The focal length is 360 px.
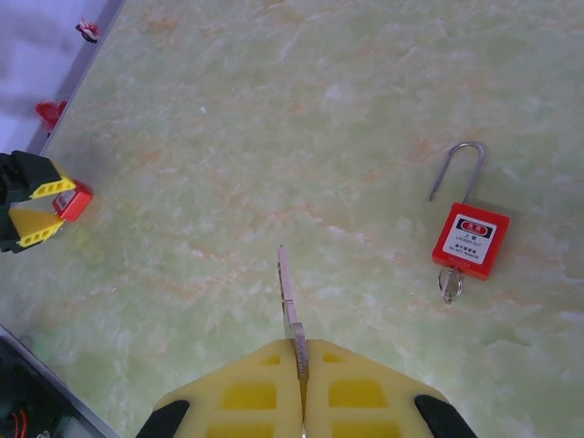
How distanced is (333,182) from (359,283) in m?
0.097

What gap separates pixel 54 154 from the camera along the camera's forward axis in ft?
1.849

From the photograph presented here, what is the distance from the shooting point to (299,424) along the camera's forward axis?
0.056 metres

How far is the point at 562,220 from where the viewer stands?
0.809 ft

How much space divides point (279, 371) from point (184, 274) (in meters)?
0.321

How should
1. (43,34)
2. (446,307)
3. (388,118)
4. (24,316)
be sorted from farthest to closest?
(43,34)
(24,316)
(388,118)
(446,307)

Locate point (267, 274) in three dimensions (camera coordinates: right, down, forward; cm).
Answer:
(-2.5, 5.1, 33.1)

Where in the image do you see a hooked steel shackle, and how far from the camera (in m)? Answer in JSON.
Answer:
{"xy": [461, 168], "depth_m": 0.288}

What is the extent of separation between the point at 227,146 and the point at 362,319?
0.795ft

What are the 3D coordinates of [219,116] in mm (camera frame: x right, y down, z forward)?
(-90, -125, 428)

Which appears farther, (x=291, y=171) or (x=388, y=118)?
(x=291, y=171)

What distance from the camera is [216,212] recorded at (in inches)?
15.04

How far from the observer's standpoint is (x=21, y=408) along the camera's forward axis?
392 millimetres

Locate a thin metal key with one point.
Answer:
(287,284)

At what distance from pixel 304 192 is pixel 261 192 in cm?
4.9

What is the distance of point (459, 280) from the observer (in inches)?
9.95

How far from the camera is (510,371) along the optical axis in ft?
0.761

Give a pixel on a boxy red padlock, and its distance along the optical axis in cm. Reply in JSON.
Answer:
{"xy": [470, 239], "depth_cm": 24.9}

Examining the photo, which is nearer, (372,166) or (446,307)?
(446,307)

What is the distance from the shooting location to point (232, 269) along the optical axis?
1.148 feet
